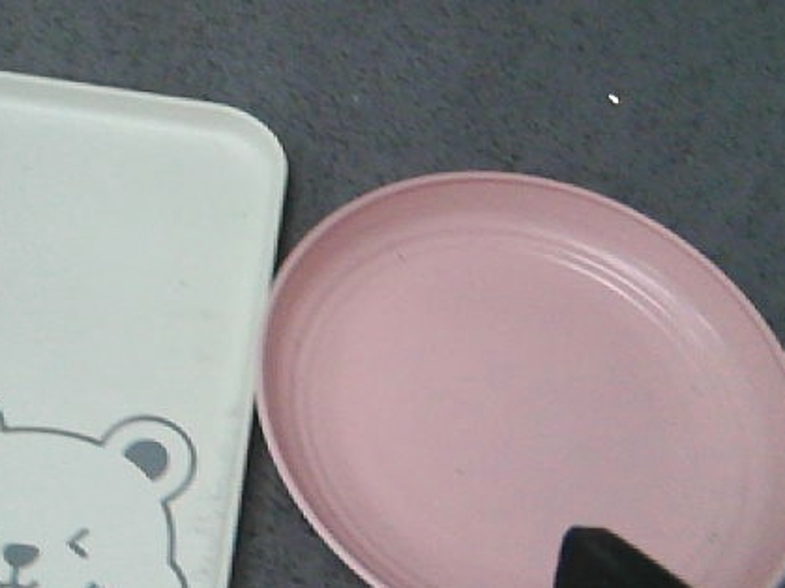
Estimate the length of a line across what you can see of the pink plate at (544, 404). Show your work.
Physical span ≈ 19.6 cm
Edge pixels: (278, 462), (781, 353)
Span in pixels = √((781 - 278)² + (462 - 353)²) = 515 px
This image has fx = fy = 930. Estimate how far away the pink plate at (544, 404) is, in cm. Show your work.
Depth = focal length × physical span / span in pixels = 930 × 19.6 / 515 = 35.4 cm
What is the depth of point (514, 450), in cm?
34.6
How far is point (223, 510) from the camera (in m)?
0.320
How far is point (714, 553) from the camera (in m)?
0.318
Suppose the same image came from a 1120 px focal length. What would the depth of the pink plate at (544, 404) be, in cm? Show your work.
Depth = focal length × physical span / span in pixels = 1120 × 19.6 / 515 = 42.6 cm
